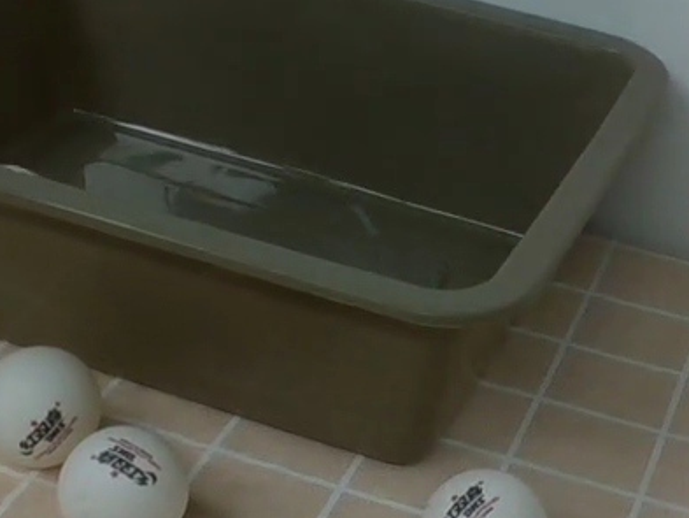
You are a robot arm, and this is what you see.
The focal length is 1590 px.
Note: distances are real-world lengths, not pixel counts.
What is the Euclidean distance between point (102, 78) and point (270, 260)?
approx. 27.2 centimeters

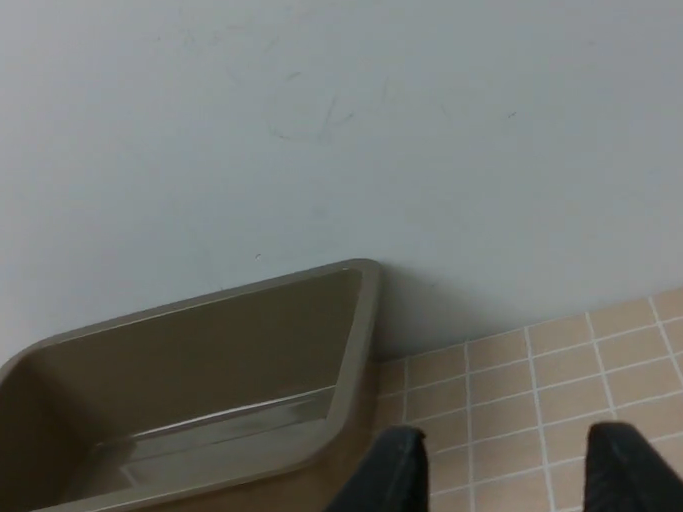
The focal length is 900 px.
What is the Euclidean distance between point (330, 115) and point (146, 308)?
approx. 22.1 centimeters

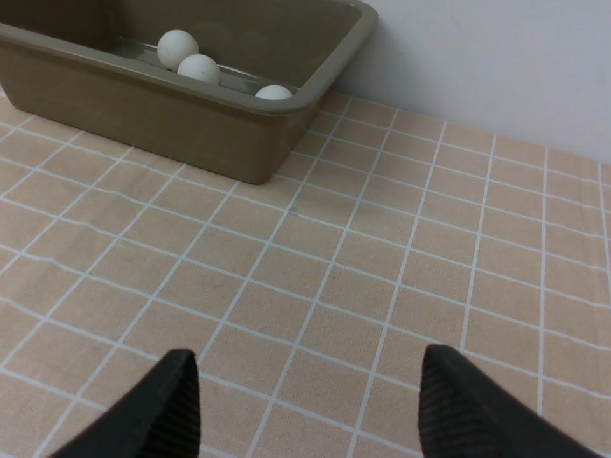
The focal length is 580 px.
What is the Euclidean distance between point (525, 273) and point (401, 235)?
approx. 9.2 centimeters

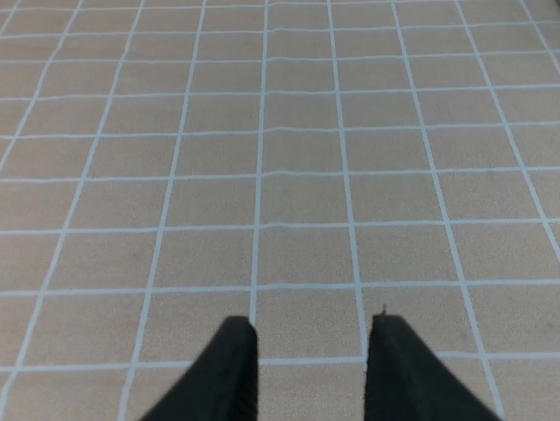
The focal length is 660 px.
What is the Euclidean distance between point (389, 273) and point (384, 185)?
approx. 6.1 centimeters

